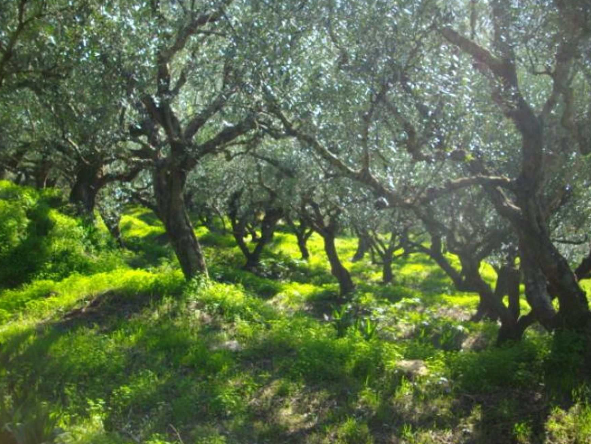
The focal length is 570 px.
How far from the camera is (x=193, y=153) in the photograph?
11.9 metres

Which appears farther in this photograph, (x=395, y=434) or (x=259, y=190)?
(x=259, y=190)

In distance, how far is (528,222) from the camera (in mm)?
8664

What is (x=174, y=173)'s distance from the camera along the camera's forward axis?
1222 centimetres

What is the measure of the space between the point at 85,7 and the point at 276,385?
6.02 m

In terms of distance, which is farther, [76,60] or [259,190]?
[259,190]

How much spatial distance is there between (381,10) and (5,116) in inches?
311

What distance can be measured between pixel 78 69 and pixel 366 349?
242 inches

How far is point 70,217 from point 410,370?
35.8 feet

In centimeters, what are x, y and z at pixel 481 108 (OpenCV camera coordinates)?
(297, -181, 914)

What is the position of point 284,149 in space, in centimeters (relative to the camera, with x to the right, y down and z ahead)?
(-32, -207, 1628)

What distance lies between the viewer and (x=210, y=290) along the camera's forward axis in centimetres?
1159

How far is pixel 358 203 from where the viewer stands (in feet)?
44.6

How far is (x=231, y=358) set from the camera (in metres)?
8.77

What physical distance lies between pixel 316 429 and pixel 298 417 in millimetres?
389

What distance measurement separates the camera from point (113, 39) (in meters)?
8.72

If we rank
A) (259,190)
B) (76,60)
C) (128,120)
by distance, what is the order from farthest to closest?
1. (259,190)
2. (128,120)
3. (76,60)

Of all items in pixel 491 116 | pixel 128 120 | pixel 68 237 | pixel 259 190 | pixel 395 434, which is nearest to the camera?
pixel 395 434

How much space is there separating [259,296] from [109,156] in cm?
584

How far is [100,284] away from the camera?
12.1 meters

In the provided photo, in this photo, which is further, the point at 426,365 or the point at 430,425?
the point at 426,365

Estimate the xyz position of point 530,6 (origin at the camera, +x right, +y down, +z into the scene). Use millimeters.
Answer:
(3348, -3064, 8139)

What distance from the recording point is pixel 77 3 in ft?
27.1
